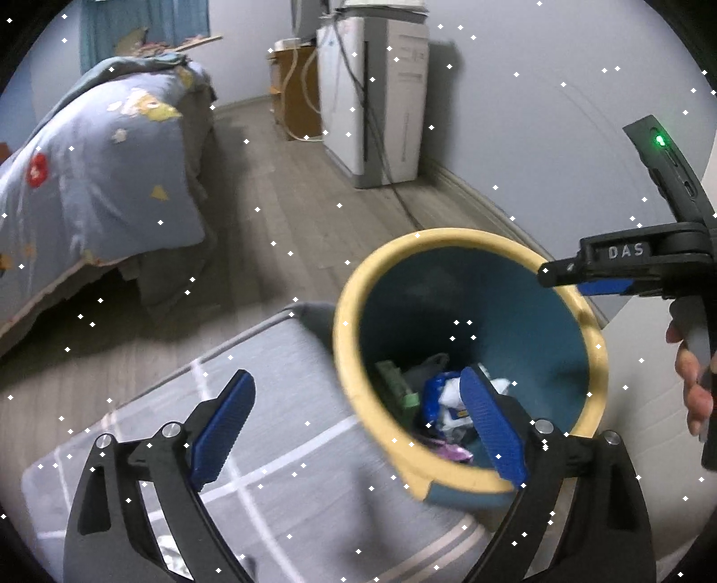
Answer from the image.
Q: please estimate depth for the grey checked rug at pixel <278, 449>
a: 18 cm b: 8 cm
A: a: 18 cm
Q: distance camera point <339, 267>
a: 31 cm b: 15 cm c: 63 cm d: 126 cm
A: c: 63 cm
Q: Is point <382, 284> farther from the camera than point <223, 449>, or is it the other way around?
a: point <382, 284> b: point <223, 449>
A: a: point <382, 284>
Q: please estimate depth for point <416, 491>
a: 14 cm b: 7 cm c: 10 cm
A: a: 14 cm
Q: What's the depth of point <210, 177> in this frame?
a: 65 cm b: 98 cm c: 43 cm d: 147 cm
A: b: 98 cm
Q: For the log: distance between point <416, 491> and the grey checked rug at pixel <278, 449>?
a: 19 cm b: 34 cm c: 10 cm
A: c: 10 cm
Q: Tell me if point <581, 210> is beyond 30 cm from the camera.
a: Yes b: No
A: a: Yes
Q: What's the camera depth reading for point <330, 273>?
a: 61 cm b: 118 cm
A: a: 61 cm
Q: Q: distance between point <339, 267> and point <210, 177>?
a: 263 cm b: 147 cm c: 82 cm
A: c: 82 cm
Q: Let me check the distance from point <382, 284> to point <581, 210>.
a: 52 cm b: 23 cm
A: a: 52 cm
